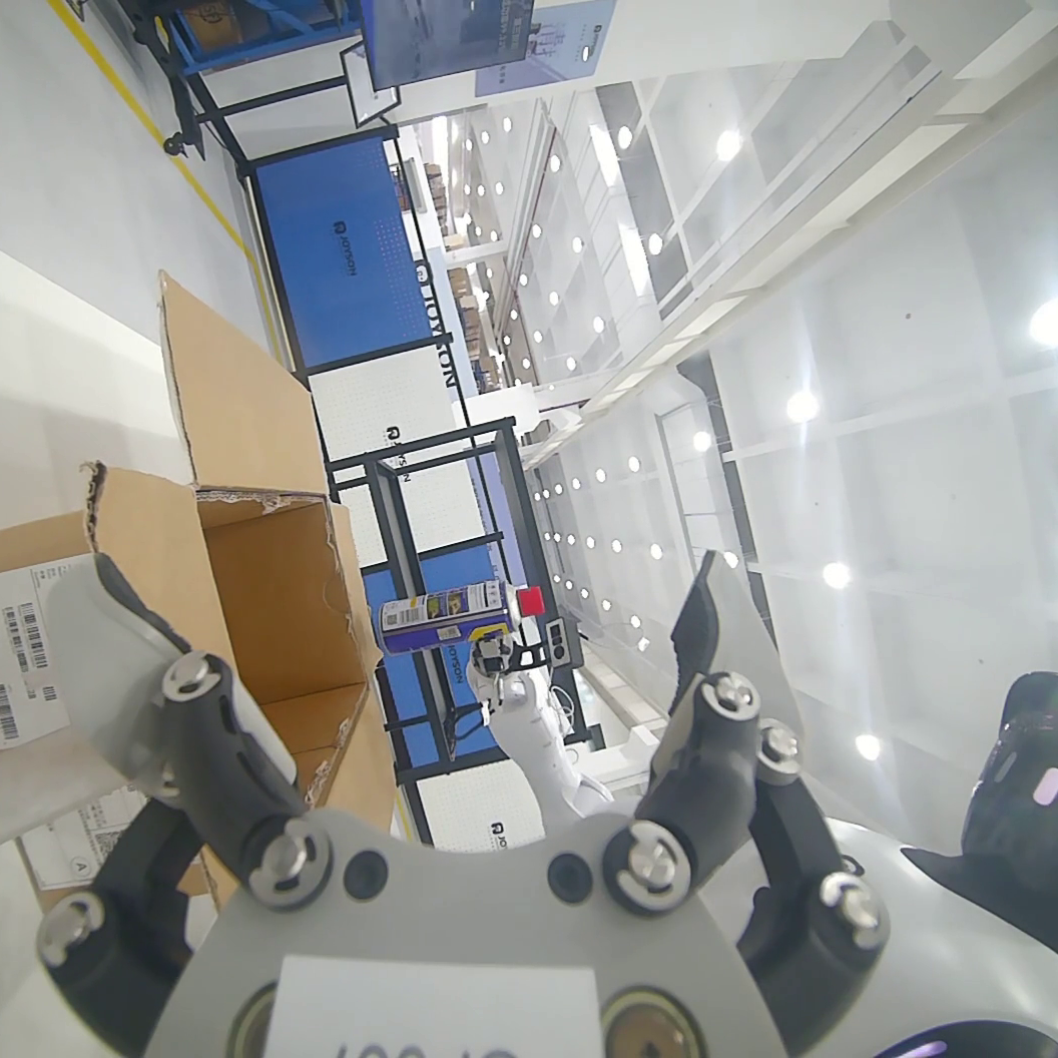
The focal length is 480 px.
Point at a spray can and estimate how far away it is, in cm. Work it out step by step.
Location: (487, 607)
Opposite edges: (376, 633), (542, 598)
Span in the image = sqrt((542 - 376)^2 + (633 - 598)^2) = 170 px
Physical span: about 20.2 cm
Distance from the camera = focal length * physical span / span in the image = 480 * 20.2 / 170 = 57.0 cm
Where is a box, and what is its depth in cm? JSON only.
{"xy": [246, 560], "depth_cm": 55.2}
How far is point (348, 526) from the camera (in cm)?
64.9
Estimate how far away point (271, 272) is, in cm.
329.3
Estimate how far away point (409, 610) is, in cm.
58.0
